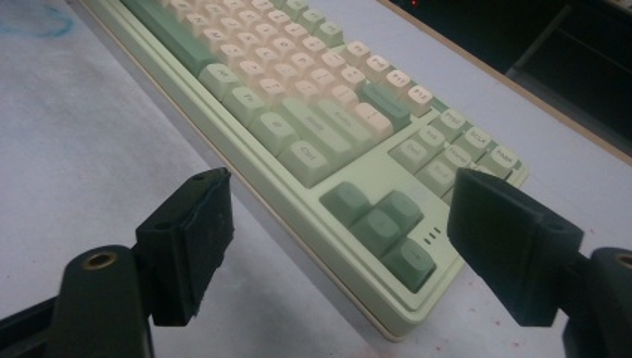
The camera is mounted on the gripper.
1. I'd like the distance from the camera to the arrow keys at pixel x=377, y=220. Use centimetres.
Maybe 14.4 centimetres.
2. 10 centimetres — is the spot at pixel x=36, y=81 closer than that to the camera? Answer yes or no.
no
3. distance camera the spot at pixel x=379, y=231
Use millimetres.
Around 139 millimetres.
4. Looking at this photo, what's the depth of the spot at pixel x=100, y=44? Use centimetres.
Close to 20.9 centimetres.
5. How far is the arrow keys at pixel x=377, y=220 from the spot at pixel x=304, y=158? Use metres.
Straight line: 0.045 metres.
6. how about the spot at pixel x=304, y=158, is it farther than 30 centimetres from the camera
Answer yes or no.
no
